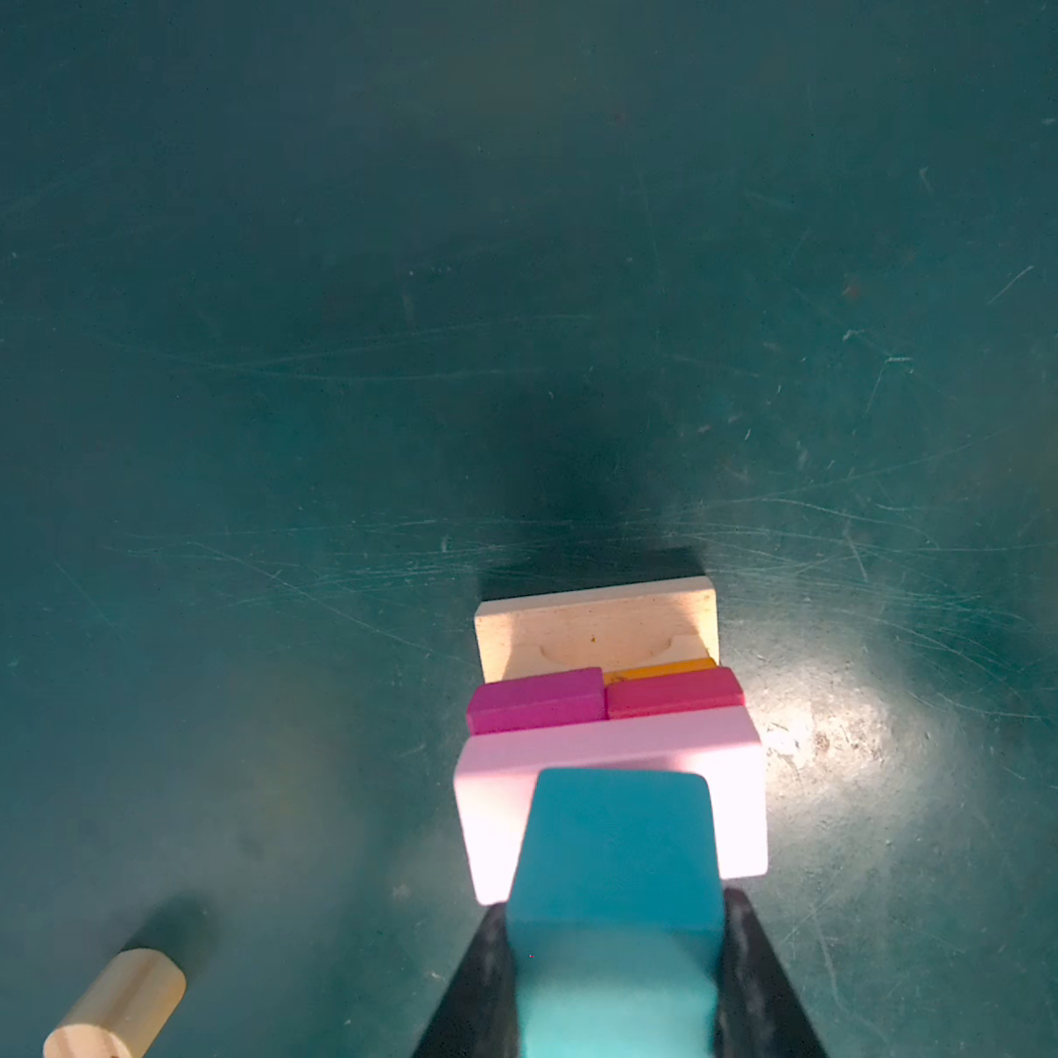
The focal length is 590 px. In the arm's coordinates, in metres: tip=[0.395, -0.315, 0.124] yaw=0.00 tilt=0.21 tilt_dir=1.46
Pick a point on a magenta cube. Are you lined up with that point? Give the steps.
Magenta cube: pixel (536, 703)
Spot straight below the gripper: (601, 926)
Offset right in the image ≈ -0.012 m
Offset up in the image ≈ 0.017 m
Image right, in the arm's axes = (cos(yaw), sin(yaw)) = (cos(0.00), sin(0.00)) = (1.000, 0.000)
Image up, in the arm's axes = (-sin(yaw), cos(yaw)) = (0.000, 1.000)
Move = offset right * image right + offset up * image up = -0.012 * (1.000, 0.000) + 0.017 * (0.000, 1.000) = (-0.012, 0.017) m
New position = tip + move = (0.395, -0.315) + (-0.012, 0.017) = (0.383, -0.298) m
Length of the move = sqrt((-0.012)^2 + 0.017^2) = 0.021 m
Lined up (within 0.02 m)? 0.021 >= 0.02, so no
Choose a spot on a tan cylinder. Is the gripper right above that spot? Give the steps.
Tan cylinder: pixel (117, 1007)
Spot straight below the gripper: (601, 926)
Offset right in the image ≈ -0.171 m
Offset up in the image ≈ -0.116 m
Image right, in the arm's axes = (cos(yaw), sin(yaw)) = (cos(0.00), sin(0.00)) = (1.000, 0.000)
Image up, in the arm's axes = (-sin(yaw), cos(yaw)) = (0.000, 1.000)
Move = offset right * image right + offset up * image up = -0.171 * (1.000, 0.000) + (-0.116) * (0.000, 1.000) = (-0.171, -0.116) m
New position = tip + move = (0.395, -0.315) + (-0.171, -0.116) = (0.224, -0.431) m
Length of the move = sqrt((-0.171)^2 + (-0.116)^2) = 0.207 m
Lined up (within 0.02 m)? 0.207 >= 0.02, so no
